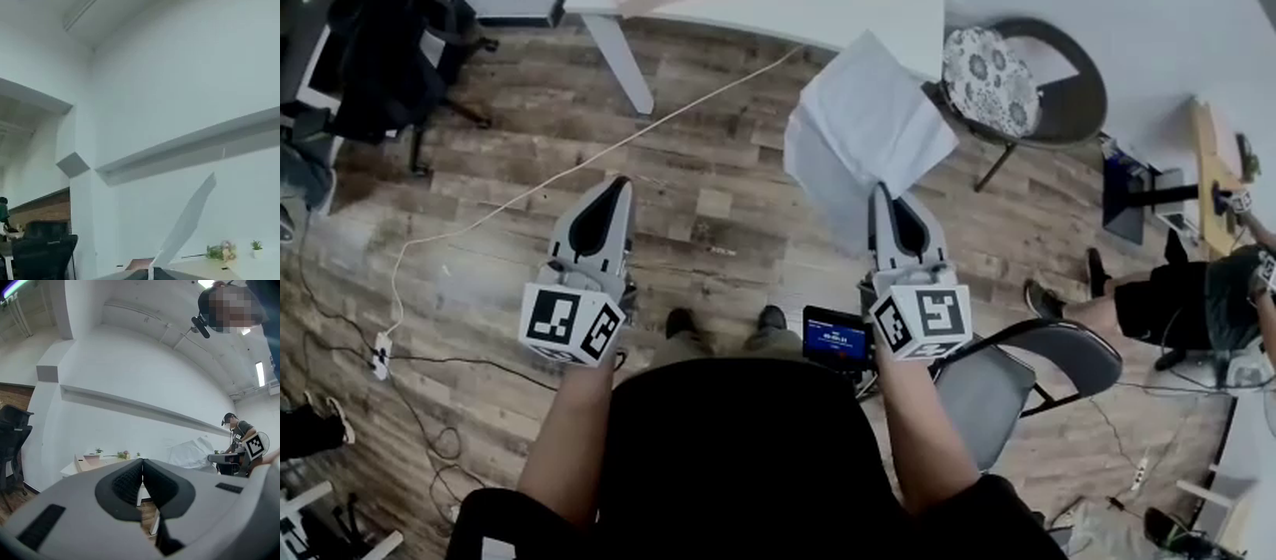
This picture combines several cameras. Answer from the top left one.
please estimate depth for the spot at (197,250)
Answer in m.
Approximately 0.8 m
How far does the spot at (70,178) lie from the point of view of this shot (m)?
Approximately 1.7 m
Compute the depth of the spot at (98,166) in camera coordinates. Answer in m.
Approximately 1.4 m
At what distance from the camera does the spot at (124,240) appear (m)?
Approximately 1.2 m
